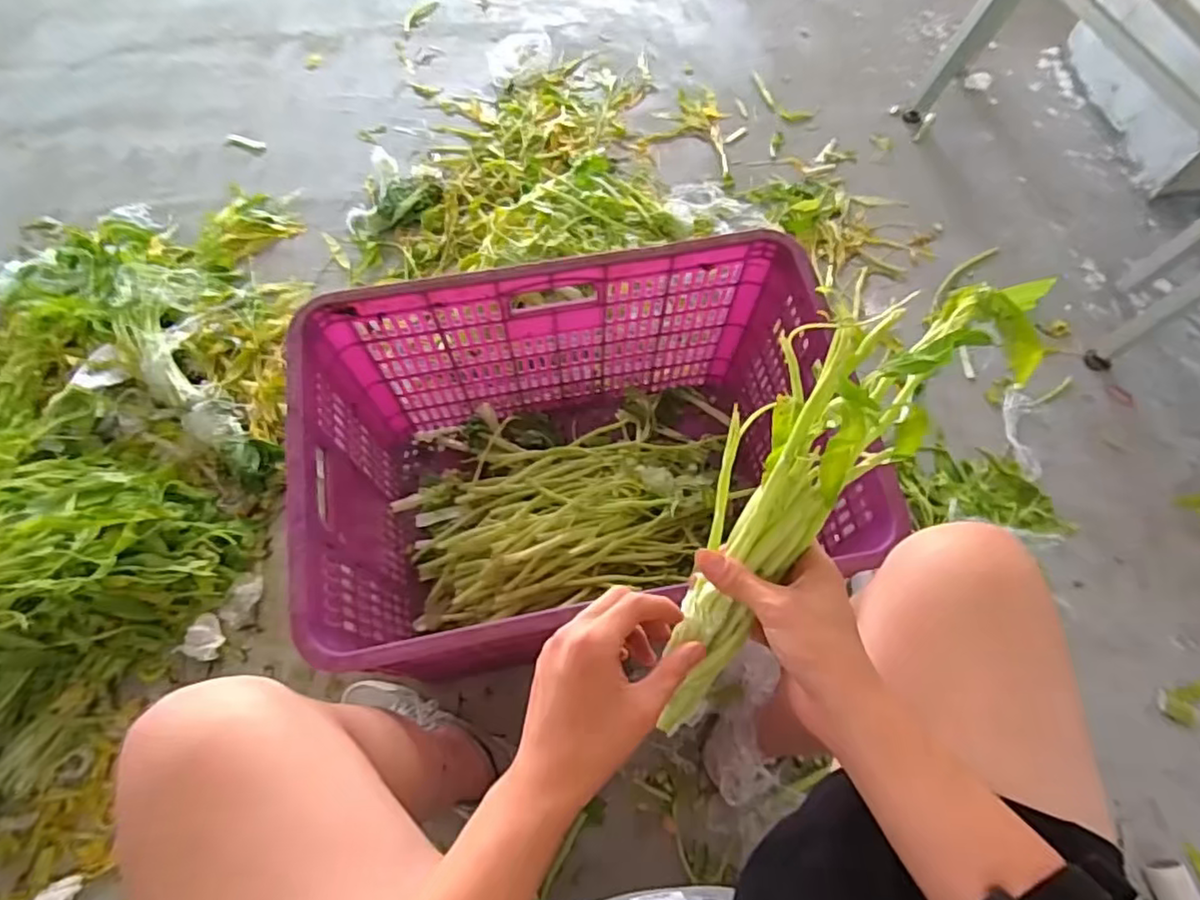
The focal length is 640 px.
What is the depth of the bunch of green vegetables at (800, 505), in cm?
43.2
